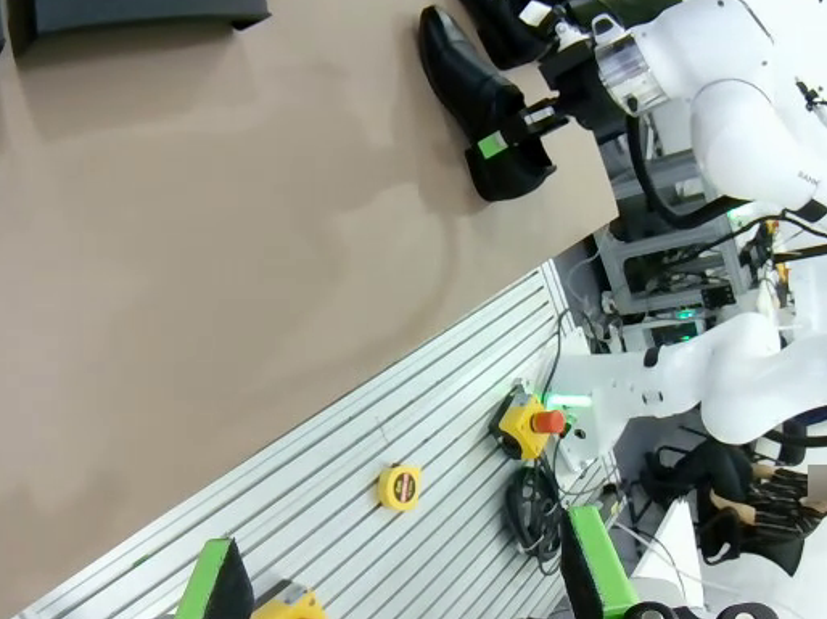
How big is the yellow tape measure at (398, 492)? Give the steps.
Physical size ≈ 6.1 cm
Opposite edges: (398, 465), (398, 512)
Size in the image = 512 − 465 = 47 px
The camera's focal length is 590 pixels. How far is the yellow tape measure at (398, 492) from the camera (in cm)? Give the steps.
Depth = focal length × physical size / size in the image = 590 × 6.1 / 47 = 76.6 cm
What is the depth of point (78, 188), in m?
0.392
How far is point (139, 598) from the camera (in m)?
0.529
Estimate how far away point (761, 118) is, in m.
0.417
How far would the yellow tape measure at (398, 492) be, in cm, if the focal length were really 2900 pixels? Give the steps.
Depth = focal length × physical size / size in the image = 2900 × 6.1 / 47 = 376.4 cm
